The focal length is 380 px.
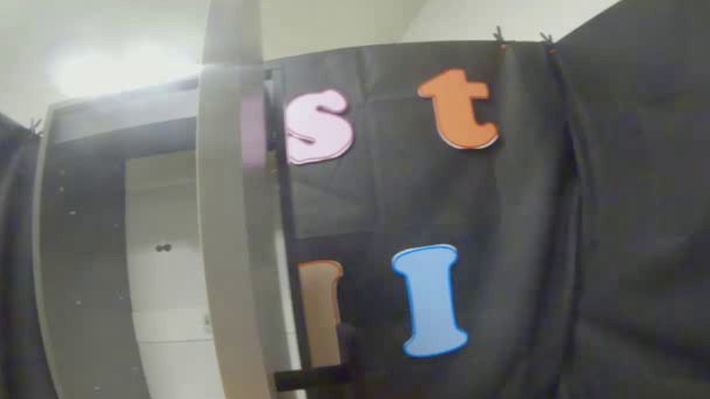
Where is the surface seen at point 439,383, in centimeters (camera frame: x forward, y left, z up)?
(82.8, -20.9, -51.2)

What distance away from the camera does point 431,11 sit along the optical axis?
83.87 inches

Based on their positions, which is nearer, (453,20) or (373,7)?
(453,20)

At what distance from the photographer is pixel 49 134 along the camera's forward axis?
45.7 cm

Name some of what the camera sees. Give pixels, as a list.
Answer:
- shoe cabinet door (232,208)

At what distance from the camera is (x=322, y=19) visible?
241.9 cm

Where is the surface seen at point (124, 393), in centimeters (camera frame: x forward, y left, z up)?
(52.0, 42.8, -38.1)

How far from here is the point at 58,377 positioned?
1.166ft

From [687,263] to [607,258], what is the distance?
23.2 cm

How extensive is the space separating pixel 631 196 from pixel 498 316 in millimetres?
458

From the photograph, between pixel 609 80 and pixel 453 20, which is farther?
pixel 453 20

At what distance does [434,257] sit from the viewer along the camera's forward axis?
88.6 centimetres

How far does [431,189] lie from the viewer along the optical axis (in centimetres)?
92.5

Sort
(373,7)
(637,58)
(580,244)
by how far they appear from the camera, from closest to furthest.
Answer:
(637,58) → (580,244) → (373,7)

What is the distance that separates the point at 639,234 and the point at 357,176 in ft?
2.23

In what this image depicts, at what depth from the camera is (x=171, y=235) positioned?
711 mm

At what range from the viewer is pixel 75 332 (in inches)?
17.35

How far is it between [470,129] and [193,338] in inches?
33.43
